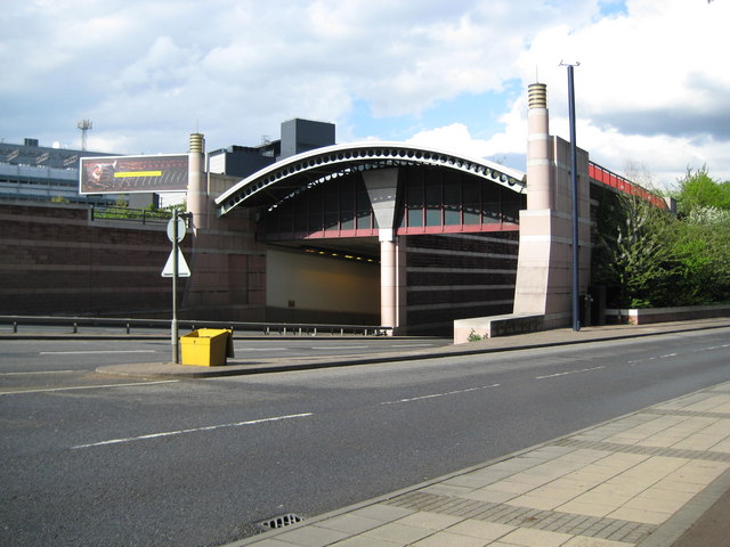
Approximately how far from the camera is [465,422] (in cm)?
1063

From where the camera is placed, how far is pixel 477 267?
59094 mm

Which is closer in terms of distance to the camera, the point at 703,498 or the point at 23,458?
the point at 703,498

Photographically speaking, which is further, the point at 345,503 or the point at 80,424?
the point at 80,424

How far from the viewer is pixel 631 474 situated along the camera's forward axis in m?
7.28

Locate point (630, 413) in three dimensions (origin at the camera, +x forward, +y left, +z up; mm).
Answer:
(11500, -4332, -2282)

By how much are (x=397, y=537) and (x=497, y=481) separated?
206cm

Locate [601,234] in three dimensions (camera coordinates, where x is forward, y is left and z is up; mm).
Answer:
(41094, -13814, 2297)

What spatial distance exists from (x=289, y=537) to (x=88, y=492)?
2301mm

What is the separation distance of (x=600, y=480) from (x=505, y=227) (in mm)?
33336

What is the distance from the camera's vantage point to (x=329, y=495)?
6.74 metres

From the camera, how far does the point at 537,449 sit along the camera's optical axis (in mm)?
8602

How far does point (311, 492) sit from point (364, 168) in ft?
123

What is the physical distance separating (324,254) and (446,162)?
17.6 m

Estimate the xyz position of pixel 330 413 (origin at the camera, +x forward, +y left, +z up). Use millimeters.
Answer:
(10953, 541, -2174)

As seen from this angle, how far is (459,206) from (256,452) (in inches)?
1340

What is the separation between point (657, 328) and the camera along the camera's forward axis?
37.0 m

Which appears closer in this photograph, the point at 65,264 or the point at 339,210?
the point at 65,264

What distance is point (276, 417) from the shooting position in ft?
34.1

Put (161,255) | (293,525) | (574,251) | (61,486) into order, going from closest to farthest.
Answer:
(293,525), (61,486), (574,251), (161,255)

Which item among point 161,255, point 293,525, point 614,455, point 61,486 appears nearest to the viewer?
point 293,525

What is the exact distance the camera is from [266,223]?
4747cm

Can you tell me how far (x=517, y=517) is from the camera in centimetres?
580
